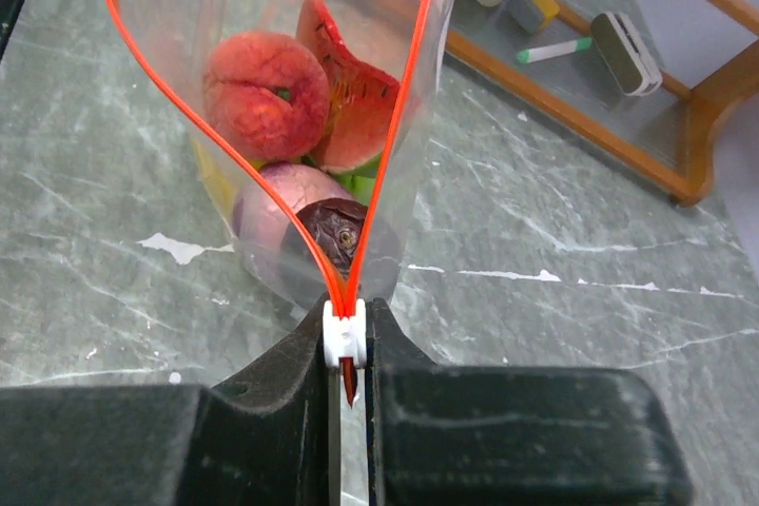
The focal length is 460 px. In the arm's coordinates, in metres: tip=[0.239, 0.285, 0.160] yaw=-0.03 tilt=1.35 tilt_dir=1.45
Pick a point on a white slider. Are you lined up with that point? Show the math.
White slider: pixel (344, 331)
Where the gripper would land if lowered straight down: (275, 388)
Gap right in the picture ~ -0.012 m (measured in the arm's xy plane; from this camera angle, the point appears right of the landing spot)
Gap up in the picture ~ -0.016 m (measured in the arm's xy plane; from this camera angle, the point appears above the landing spot)
Picture right, in the arm's axes = (cos(yaw), sin(yaw)) = (cos(-0.03), sin(-0.03)) = (1.000, -0.030)
Picture up, in the arm's axes = (-sin(yaw), cos(yaw)) = (0.030, 1.000)
Move = gap right * picture right + gap up * picture up = -0.012 * (1.000, -0.030) + (-0.016) * (0.030, 1.000) = (-0.012, -0.016) m
Goal = tip + move = (0.239, 0.285) + (-0.012, -0.016) = (0.227, 0.269) m
Distance to move = sqrt((-0.012)**2 + (-0.016)**2) = 0.02000 m
Lined up (within 0.02 m)? 0.02000 >= 0.02, so no
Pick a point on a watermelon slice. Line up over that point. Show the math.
Watermelon slice: pixel (347, 152)
Where the gripper would land if lowered straight down: (275, 388)
Gap right in the picture ~ 0.005 m
Gap up in the picture ~ 0.091 m
Picture right, in the arm's axes = (cos(yaw), sin(yaw)) = (cos(-0.03), sin(-0.03)) = (1.000, -0.030)
Picture up, in the arm's axes = (-sin(yaw), cos(yaw)) = (0.030, 1.000)
Move = gap right * picture right + gap up * picture up = 0.005 * (1.000, -0.030) + 0.091 * (0.030, 1.000) = (0.008, 0.091) m
Goal = tip + move = (0.239, 0.285) + (0.008, 0.091) = (0.247, 0.376) m
Distance to move = sqrt(0.008**2 + 0.091**2) = 0.091 m
Lined up before moving (within 0.02 m)? 0.091 >= 0.02, so no
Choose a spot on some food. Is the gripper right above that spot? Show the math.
Food: pixel (267, 90)
Where the gripper would land if lowered straight down: (275, 388)
Gap right in the picture ~ -0.035 m
Gap up in the picture ~ 0.111 m
Picture right, in the arm's axes = (cos(yaw), sin(yaw)) = (cos(-0.03), sin(-0.03)) = (1.000, -0.030)
Picture up, in the arm's axes = (-sin(yaw), cos(yaw)) = (0.030, 1.000)
Move = gap right * picture right + gap up * picture up = -0.035 * (1.000, -0.030) + 0.111 * (0.030, 1.000) = (-0.032, 0.112) m
Goal = tip + move = (0.239, 0.285) + (-0.032, 0.112) = (0.207, 0.397) m
Distance to move = sqrt((-0.032)**2 + 0.112**2) = 0.116 m
Lined up (within 0.02 m)? 0.116 >= 0.02, so no
